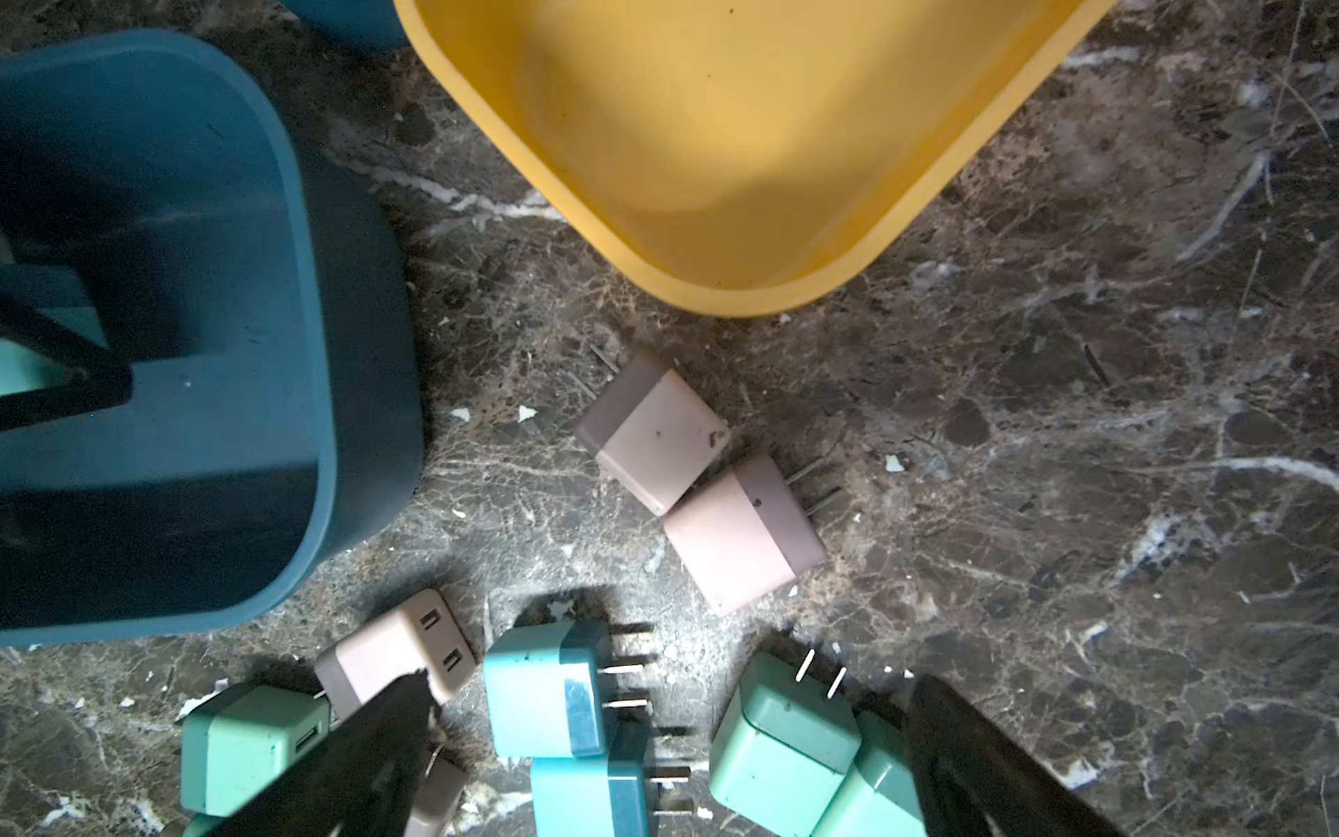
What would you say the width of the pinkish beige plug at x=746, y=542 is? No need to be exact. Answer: 4 cm
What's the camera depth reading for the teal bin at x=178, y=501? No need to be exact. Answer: 21 cm
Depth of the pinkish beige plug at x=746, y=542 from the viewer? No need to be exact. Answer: 16 cm
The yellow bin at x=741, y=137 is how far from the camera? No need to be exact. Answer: 18 cm
